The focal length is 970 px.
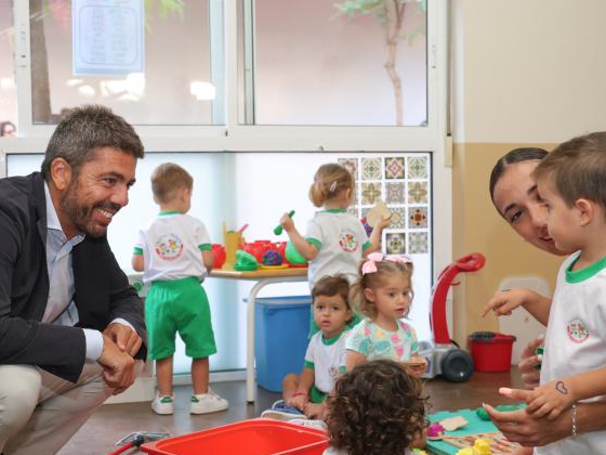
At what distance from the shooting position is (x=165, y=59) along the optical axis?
4863 millimetres

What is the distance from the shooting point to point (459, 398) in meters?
4.40

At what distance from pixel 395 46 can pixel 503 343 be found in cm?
169

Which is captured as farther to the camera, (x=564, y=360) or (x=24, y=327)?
(x=24, y=327)

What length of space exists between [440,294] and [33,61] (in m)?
2.28

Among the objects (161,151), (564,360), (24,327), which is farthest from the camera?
(161,151)

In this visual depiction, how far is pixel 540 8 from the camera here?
5279 mm

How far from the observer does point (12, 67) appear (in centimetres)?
451

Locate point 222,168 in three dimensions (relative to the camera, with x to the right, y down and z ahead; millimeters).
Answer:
(-415, -303, 4960)

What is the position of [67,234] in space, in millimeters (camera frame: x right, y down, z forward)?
(-615, 18, 2497)

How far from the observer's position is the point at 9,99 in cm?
455

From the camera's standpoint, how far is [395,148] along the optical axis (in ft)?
17.1

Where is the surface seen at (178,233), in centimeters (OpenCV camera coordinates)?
(-55, 3, 423)

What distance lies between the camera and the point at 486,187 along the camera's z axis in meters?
5.26

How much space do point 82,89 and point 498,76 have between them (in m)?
2.19

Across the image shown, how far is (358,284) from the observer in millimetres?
3699

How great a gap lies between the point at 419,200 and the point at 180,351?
1535 mm

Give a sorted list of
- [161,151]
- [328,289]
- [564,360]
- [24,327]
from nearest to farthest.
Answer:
[564,360]
[24,327]
[328,289]
[161,151]

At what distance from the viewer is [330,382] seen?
3.87 m

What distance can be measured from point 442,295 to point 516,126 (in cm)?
109

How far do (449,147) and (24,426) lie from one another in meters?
3.27

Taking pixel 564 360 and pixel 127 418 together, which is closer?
pixel 564 360

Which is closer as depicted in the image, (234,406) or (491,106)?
(234,406)
